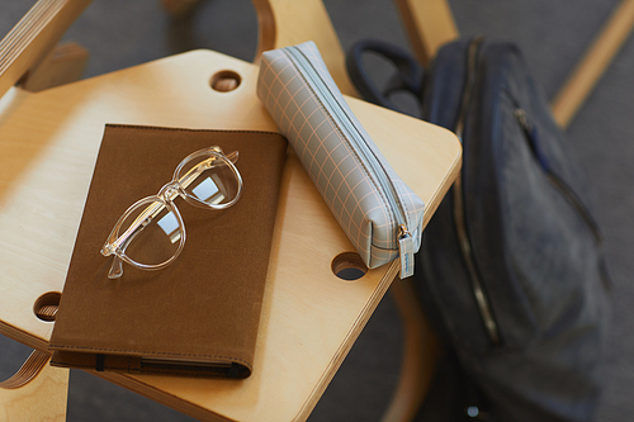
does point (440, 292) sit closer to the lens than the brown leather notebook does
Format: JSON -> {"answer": false}
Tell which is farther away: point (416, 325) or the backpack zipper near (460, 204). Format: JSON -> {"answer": "point (416, 325)"}
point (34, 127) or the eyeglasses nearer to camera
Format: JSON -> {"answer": "eyeglasses"}
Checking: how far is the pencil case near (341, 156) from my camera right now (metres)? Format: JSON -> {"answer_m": 0.512}
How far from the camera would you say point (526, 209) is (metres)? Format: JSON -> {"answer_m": 0.711}
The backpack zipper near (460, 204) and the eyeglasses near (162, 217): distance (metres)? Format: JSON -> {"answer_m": 0.307}
